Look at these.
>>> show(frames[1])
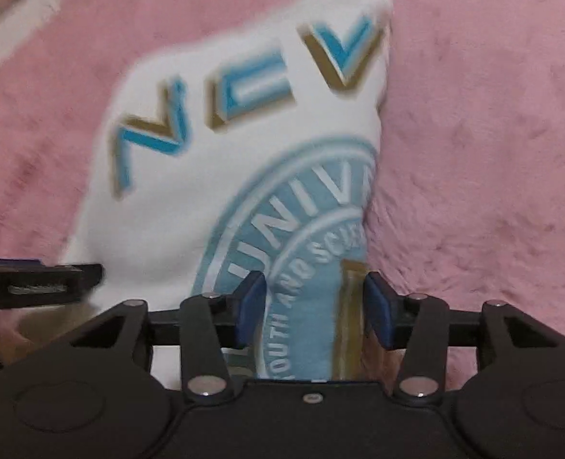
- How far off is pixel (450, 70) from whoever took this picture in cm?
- Roughly 22.0 centimeters.
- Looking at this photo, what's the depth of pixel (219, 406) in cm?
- The camera is 5.7 centimeters from pixel (219, 406).
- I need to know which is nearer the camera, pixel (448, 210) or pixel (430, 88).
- The closer one is pixel (448, 210).
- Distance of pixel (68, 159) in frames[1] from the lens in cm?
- That's 30.0 centimeters.
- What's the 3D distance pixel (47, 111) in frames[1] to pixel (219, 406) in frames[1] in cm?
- About 48.3 centimeters.
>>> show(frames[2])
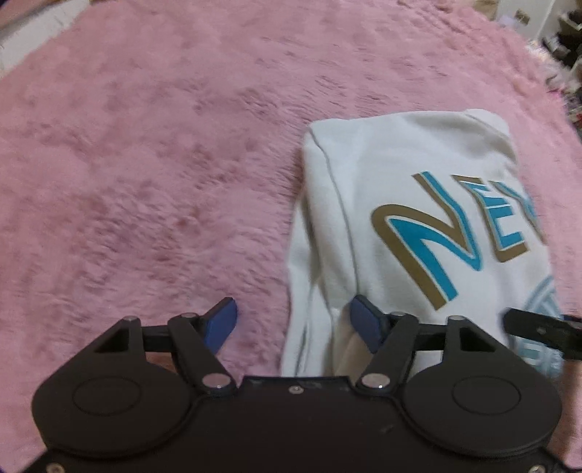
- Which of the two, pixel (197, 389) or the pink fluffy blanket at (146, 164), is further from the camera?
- It would be the pink fluffy blanket at (146, 164).
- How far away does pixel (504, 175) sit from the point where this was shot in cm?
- Its depth is about 20.8 centimeters.
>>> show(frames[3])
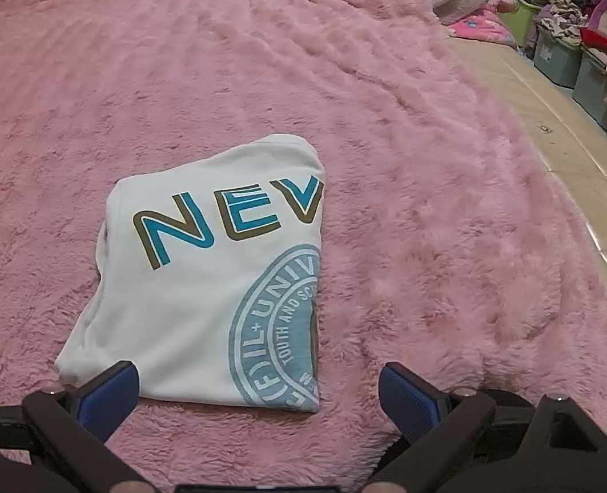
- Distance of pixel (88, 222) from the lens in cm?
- Pixel (88, 222) sits about 49.2 centimeters away.
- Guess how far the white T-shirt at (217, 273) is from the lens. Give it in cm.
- Around 41.9 centimeters.
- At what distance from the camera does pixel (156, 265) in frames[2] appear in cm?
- Roughly 13.0 centimeters from the viewpoint.
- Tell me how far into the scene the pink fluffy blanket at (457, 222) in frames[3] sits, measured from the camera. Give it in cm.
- It's roughly 47.3 centimeters from the lens.
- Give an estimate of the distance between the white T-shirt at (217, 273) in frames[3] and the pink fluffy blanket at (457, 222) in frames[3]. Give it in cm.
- 27.5 centimeters or so.
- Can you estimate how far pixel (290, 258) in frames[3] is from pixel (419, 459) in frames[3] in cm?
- Approximately 35.8 centimeters.
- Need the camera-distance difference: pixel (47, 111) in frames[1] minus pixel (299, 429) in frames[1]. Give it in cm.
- My estimate is 33.6 centimeters.
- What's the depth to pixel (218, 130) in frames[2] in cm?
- 18.2 centimeters.
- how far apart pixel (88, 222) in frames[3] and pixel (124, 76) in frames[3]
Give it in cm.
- roughly 39.7 centimeters
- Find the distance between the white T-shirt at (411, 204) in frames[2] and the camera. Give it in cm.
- The white T-shirt at (411, 204) in frames[2] sits about 16.0 centimeters away.
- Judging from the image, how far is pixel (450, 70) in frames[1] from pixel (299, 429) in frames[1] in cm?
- Straight line: 25.1 centimeters.
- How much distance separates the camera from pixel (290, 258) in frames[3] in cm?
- The camera is 42.0 centimeters from pixel (290, 258) in frames[3].
